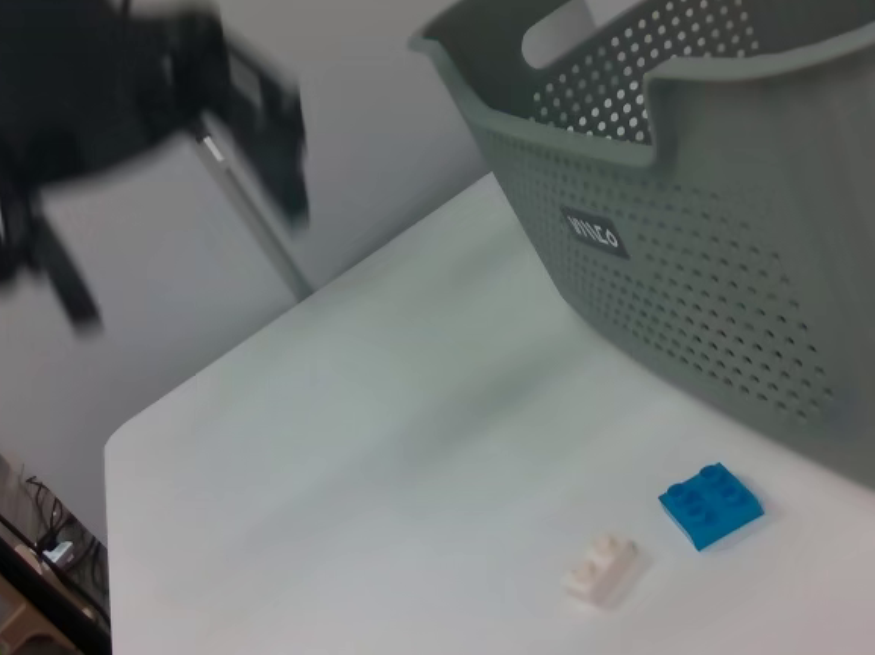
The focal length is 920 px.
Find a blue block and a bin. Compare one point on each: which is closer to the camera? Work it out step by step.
Blue block: pixel (708, 505), depth ~ 38.5 cm
Bin: pixel (693, 217), depth ~ 32.3 cm
Depths: 32.3 < 38.5
Closer to the camera: bin
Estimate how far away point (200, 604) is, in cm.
53.9
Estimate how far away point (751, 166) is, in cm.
27.6
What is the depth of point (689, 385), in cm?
43.8
